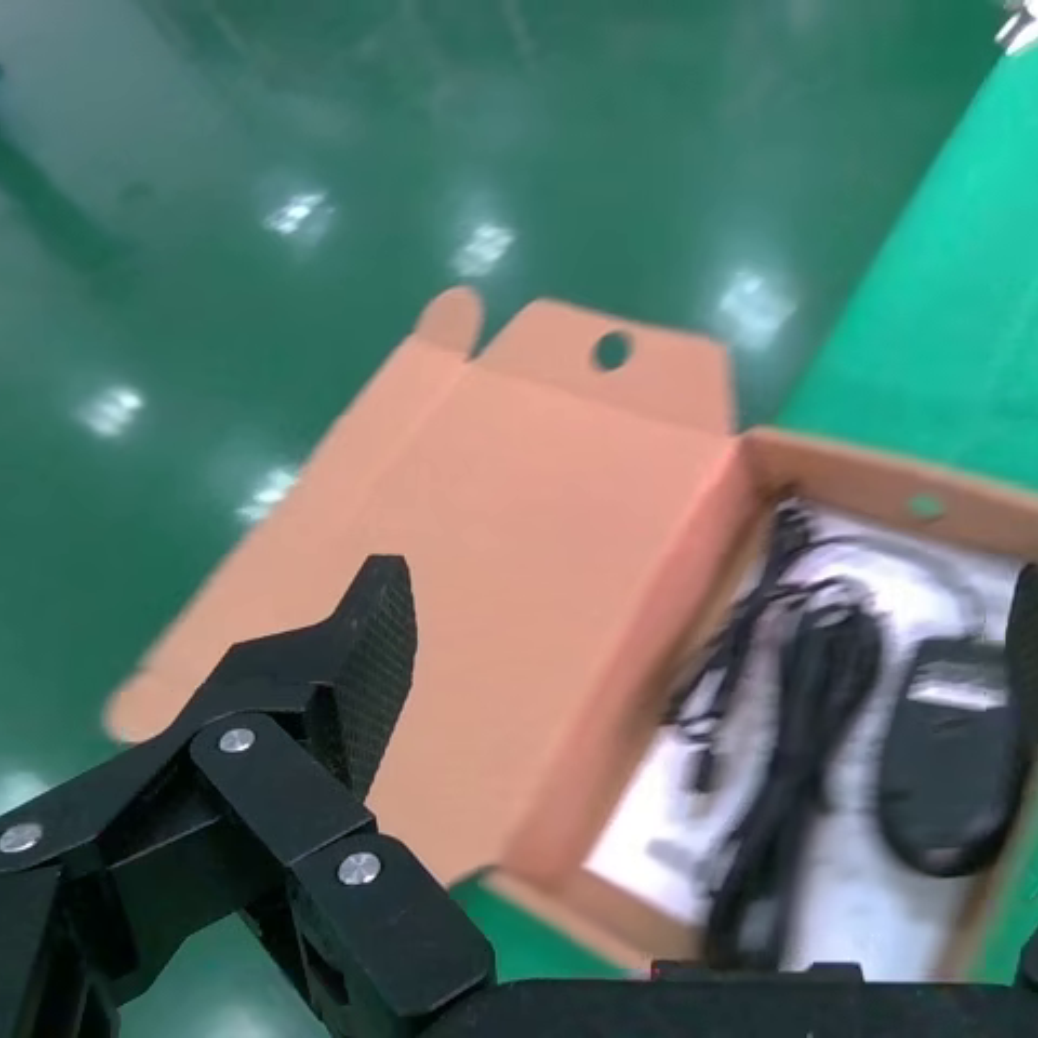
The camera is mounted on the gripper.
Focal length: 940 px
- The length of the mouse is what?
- about 3.6 inches
